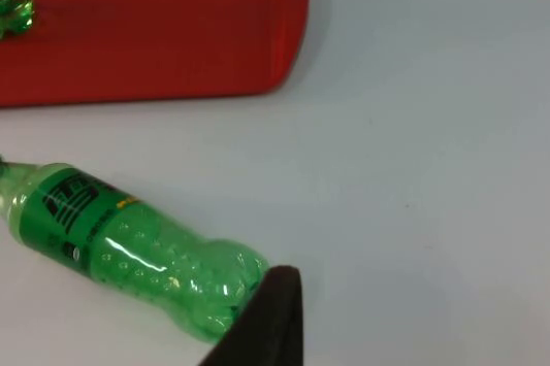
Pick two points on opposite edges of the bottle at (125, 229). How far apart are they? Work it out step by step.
True span ≈ 5.4 cm
Edges: (100, 281), (140, 201)
Apparent span = √((140 - 100)² + (281 - 201)²) = 89 px
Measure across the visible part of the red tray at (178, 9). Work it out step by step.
True span ≈ 26.1 cm
Edges: (36, 16), (307, 4)
Apparent span = √((307 - 36)² + (16 - 4)²) = 271 px
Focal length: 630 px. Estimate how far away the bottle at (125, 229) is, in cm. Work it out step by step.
Depth = focal length · true span / apparent span = 630 · 5.4 / 89 = 38.2 cm
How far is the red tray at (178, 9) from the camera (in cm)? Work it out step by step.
Depth = focal length · true span / apparent span = 630 · 26.1 / 271 = 60.7 cm
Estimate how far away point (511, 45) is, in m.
0.570
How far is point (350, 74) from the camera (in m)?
0.552
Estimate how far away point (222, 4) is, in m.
0.615
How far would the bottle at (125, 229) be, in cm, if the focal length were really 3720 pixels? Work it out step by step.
Depth = focal length · true span / apparent span = 3720 · 5.4 / 89 = 225.7 cm
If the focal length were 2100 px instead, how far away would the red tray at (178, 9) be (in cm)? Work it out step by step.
Depth = focal length · true span / apparent span = 2100 · 26.1 / 271 = 202.3 cm
